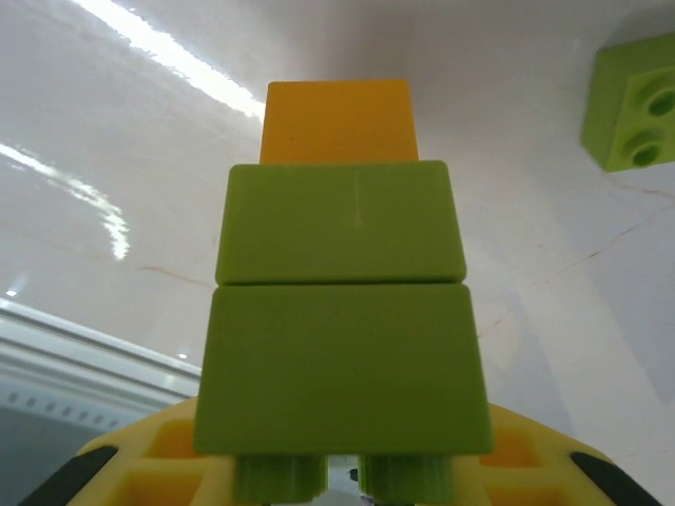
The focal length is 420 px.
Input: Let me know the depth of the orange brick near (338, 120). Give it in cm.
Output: Around 8.3 centimeters.
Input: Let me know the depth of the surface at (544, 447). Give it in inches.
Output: 2.5 inches, roughly.
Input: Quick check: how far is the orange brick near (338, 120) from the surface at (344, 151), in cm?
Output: roughly 0.8 centimeters
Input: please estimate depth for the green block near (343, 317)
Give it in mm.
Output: 56 millimeters, roughly.
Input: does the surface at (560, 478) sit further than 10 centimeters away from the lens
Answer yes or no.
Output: No.
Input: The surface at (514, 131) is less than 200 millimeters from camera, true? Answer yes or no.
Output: Yes.
